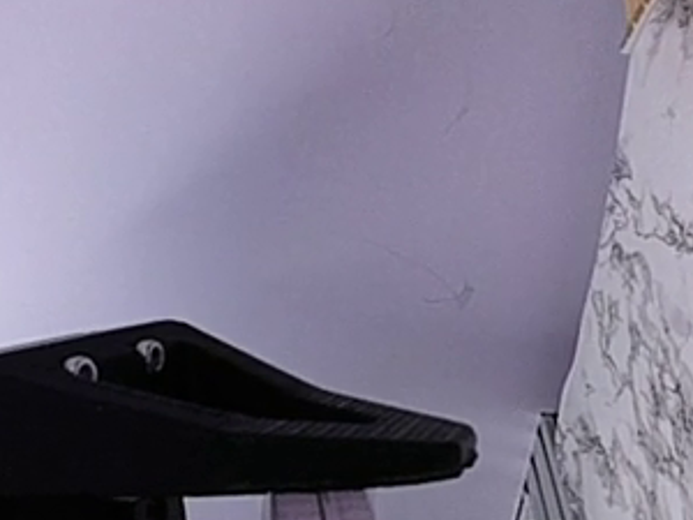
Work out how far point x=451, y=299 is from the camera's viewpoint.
The camera is 603 mm from point x=451, y=299.
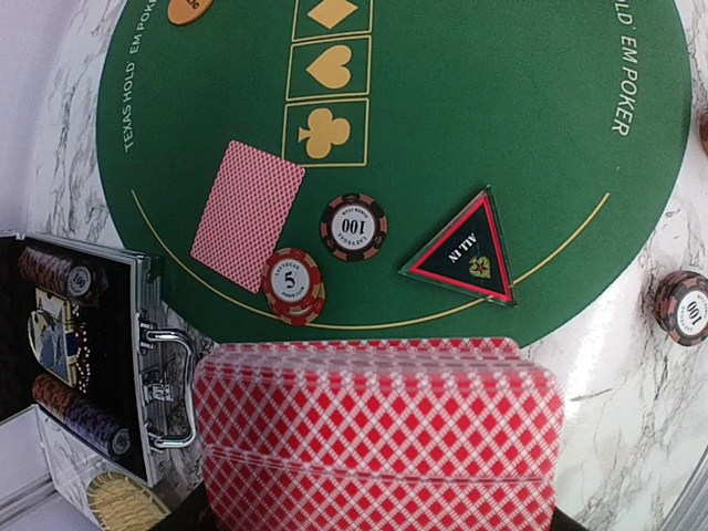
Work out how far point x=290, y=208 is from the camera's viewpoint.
The camera is 229 mm from point x=290, y=208.
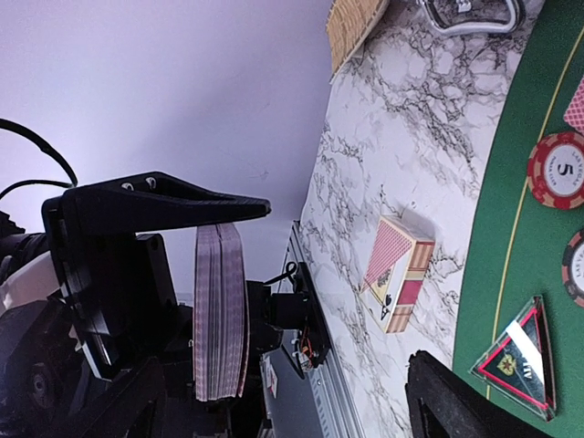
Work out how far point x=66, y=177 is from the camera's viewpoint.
The camera is 540 mm from point x=66, y=177.
